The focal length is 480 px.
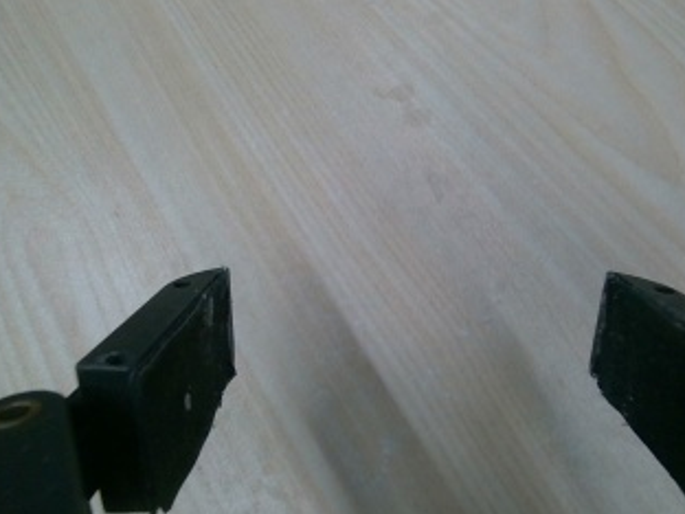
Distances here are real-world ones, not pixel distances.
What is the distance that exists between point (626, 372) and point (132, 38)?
17.3cm

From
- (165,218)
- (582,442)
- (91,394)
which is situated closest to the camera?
(91,394)

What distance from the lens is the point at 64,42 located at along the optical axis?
0.544 feet

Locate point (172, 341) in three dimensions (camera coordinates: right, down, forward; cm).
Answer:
(-2.5, 1.2, 7.1)

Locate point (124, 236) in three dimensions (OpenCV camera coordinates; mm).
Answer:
(-64, -6, 143)

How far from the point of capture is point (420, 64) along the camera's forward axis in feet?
0.492

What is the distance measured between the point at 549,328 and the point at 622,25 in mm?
101

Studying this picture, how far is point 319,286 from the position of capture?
0.438 feet

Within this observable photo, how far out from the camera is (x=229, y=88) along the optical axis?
0.154 meters

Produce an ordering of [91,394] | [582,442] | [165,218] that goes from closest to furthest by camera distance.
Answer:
[91,394]
[582,442]
[165,218]

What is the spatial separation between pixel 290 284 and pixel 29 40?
0.417ft

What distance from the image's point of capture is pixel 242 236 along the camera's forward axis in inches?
5.51

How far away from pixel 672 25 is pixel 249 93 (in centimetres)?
13.6

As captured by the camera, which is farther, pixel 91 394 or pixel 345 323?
pixel 345 323

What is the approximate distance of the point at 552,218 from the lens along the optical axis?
0.132 meters

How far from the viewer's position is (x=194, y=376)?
0.257ft

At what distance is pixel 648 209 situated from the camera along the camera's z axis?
12.9cm

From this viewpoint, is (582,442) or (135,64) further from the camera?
(135,64)

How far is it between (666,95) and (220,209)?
0.453 feet

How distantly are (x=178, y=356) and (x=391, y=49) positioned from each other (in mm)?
121

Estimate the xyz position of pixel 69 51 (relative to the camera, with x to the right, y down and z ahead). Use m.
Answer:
(-0.092, -0.069, 0.164)

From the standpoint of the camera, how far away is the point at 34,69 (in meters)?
0.164

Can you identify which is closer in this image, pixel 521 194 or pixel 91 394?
pixel 91 394
